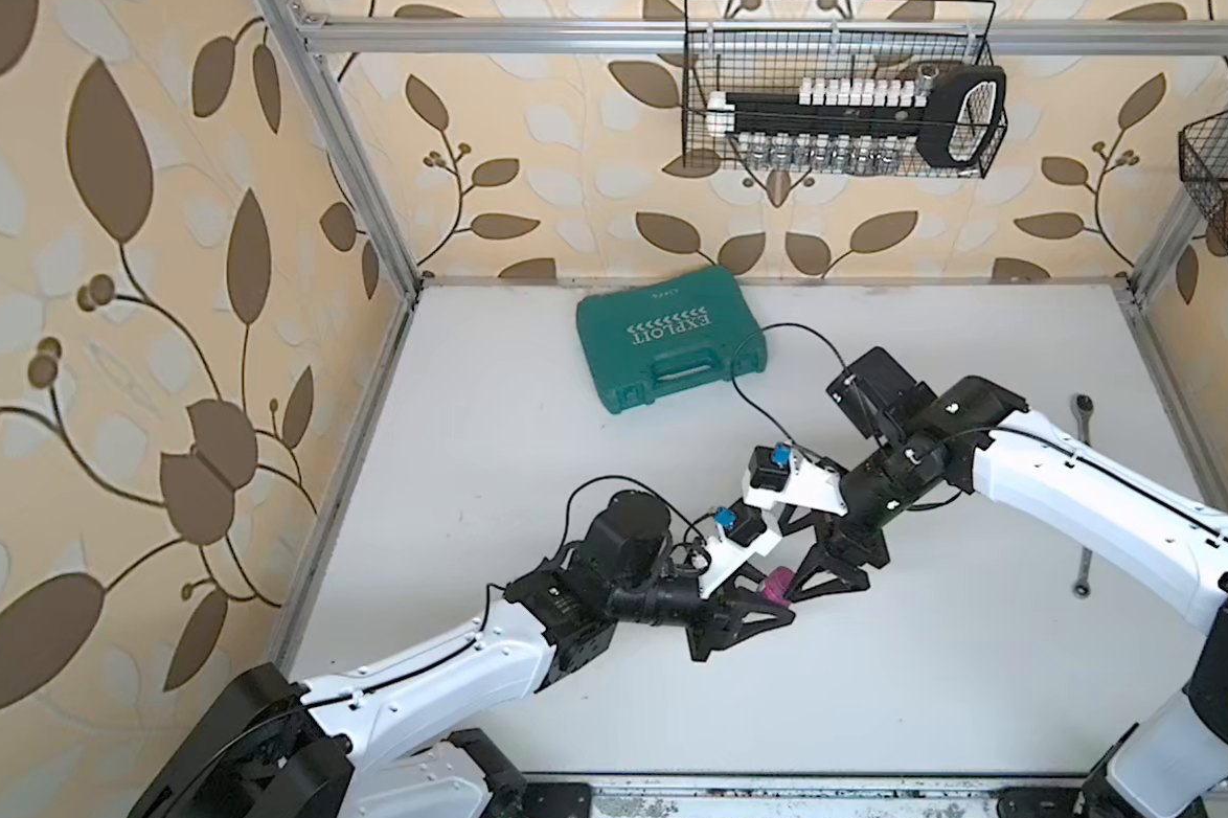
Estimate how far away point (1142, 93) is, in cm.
101.2
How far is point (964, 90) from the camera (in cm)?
83.2
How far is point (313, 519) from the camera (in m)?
1.022
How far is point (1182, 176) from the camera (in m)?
0.908
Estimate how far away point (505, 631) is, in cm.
57.4
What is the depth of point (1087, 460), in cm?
53.4
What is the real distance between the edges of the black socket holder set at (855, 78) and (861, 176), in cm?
11.5
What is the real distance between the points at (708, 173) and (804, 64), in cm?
22.5
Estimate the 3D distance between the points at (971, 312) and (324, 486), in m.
0.979
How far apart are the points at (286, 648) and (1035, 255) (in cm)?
118.1
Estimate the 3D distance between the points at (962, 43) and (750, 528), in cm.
64.6
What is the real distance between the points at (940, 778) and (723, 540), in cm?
35.5
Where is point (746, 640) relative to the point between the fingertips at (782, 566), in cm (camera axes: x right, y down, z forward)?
-3.6, 6.4, -2.2
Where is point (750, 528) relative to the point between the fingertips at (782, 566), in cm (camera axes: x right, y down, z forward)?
-3.4, -5.4, -7.9
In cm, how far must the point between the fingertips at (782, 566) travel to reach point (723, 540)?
10.4
